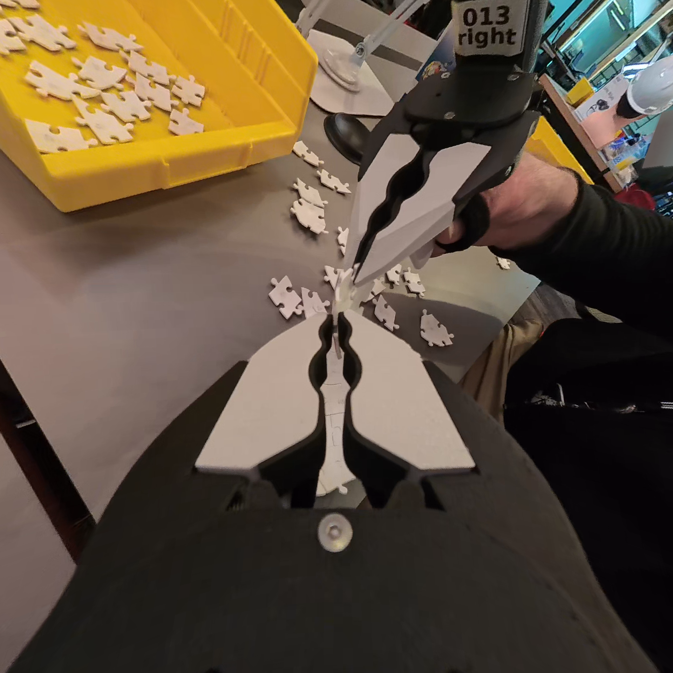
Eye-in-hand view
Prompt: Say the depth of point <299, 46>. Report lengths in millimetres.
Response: 228 millimetres or so.

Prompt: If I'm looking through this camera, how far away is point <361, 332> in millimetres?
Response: About 109 millimetres from the camera.

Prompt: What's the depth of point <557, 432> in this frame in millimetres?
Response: Its depth is about 310 millimetres.

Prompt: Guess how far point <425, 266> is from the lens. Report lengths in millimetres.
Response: 390 millimetres.

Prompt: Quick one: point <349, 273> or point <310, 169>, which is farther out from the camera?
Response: Point <310, 169> is farther.

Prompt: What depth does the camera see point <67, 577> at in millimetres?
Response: Around 141 millimetres.

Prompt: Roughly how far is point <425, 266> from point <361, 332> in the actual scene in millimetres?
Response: ~317 millimetres

